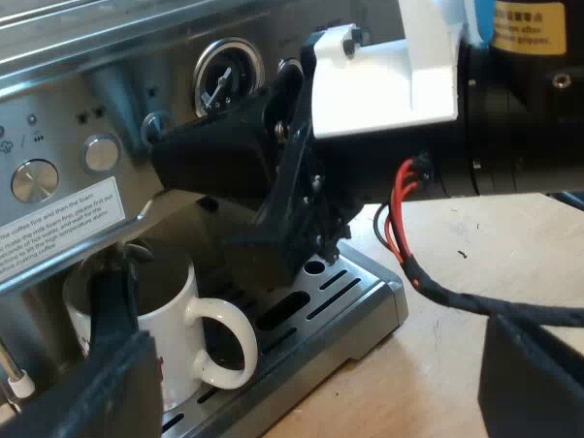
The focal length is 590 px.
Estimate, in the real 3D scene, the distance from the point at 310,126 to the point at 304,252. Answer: Somewhere around 1.8 inches.
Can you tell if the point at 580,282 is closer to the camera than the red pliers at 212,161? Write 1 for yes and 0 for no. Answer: I can't spot any red pliers.
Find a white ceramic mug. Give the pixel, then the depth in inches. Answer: 168,323, 14.2 inches
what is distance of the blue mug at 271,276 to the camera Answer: No blue mug in view, so I can't say.
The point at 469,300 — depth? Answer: It's about 7.7 inches away.
